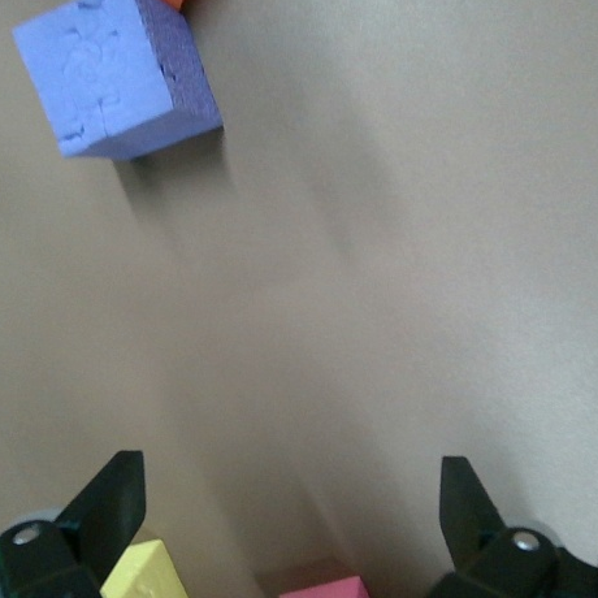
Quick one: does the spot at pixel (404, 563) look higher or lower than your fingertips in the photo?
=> In the photo, the spot at pixel (404, 563) appears lower than the fingertips.
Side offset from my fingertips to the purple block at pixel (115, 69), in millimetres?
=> 83 mm to the left, roughly.
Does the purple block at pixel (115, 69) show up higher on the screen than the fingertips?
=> Yes.
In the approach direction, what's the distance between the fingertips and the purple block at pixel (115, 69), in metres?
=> 0.071 m ahead.
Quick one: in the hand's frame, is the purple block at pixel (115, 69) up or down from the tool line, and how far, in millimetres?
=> Move 155 mm up.
